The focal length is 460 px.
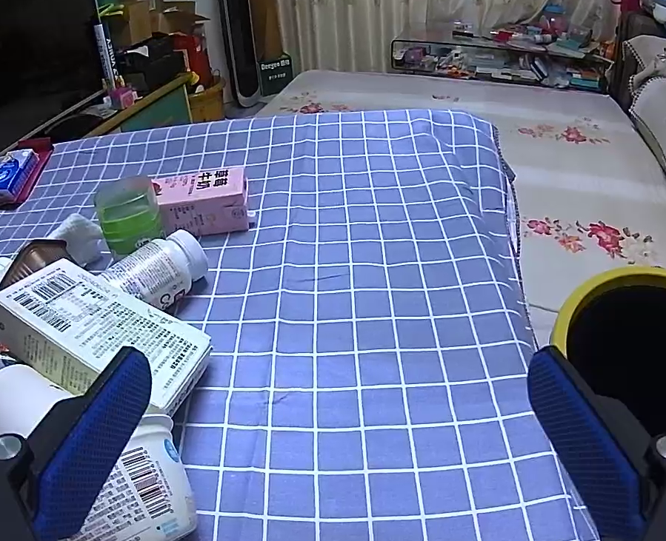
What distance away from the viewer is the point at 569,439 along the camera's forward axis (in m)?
0.082

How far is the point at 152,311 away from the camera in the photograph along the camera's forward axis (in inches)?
9.82

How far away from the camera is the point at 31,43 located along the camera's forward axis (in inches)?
55.29

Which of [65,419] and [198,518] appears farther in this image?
[198,518]

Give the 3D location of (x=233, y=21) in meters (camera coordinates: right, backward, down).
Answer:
(-0.543, -2.150, -1.326)

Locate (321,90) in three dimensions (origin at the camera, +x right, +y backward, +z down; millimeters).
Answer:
(-59, -2202, -915)

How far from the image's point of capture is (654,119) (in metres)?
1.397

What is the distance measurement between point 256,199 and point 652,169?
5.382 feet

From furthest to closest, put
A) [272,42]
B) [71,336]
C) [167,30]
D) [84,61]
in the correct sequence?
[272,42] → [167,30] → [84,61] → [71,336]

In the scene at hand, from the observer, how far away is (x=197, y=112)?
2.208 metres

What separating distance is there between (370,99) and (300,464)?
6.721 feet

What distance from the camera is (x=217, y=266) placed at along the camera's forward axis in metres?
0.355

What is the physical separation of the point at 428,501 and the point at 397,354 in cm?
9.8

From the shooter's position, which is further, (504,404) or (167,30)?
(167,30)

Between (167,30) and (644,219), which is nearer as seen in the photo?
(644,219)

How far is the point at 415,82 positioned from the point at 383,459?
2.327m

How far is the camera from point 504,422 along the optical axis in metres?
0.235

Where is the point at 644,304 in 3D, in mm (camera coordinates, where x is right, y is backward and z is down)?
(309, -377, 42)

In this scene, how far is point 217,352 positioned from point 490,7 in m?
2.771

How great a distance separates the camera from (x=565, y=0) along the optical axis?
209.9cm

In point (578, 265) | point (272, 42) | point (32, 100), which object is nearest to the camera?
point (578, 265)

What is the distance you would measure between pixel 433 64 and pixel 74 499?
8.678ft

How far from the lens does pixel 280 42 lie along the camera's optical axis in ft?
8.773
